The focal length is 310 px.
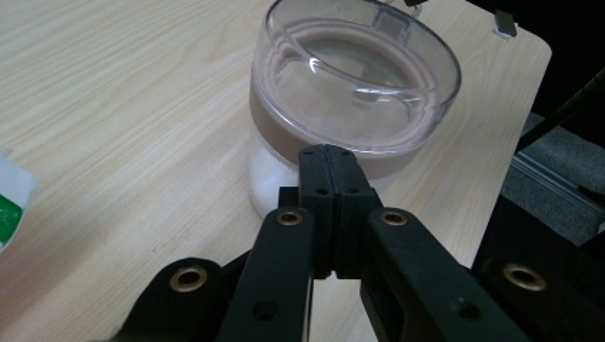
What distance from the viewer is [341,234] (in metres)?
0.084

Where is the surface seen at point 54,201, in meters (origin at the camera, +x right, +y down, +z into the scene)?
(-0.140, 0.017, 0.174)

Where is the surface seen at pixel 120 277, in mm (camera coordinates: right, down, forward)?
(-94, 55, 160)

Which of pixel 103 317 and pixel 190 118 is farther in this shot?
pixel 190 118

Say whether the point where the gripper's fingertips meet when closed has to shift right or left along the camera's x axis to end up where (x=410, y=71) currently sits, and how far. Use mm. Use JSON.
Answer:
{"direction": "right", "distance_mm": 44}

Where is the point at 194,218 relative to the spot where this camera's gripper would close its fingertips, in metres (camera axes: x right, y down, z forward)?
(-0.068, 0.033, 0.074)

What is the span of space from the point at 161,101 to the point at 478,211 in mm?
238

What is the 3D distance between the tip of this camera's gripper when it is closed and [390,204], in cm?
11.7

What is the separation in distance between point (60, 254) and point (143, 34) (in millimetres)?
185

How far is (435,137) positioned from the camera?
246mm

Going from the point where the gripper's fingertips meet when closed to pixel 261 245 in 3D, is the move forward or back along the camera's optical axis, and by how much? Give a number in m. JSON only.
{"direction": "back", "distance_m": 0.041}

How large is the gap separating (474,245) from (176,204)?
7.50 inches

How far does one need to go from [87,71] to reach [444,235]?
278 mm

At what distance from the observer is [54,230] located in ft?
0.546

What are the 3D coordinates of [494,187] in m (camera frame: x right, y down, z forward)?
(0.142, 0.012, 0.229)

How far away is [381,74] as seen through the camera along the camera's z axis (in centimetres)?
14.6

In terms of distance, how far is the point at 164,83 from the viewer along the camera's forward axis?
232 mm

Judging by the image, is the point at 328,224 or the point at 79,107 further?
the point at 79,107

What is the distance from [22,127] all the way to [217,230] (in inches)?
5.65

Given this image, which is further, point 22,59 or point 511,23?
point 511,23

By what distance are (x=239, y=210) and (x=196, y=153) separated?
0.165ft

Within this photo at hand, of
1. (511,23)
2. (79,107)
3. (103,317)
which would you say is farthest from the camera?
(511,23)

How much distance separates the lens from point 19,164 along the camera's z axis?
18.2cm

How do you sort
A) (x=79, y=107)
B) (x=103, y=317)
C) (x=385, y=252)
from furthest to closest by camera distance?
(x=79, y=107)
(x=103, y=317)
(x=385, y=252)

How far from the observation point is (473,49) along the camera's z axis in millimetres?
321

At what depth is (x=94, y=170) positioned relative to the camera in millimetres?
188

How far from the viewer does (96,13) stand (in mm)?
262
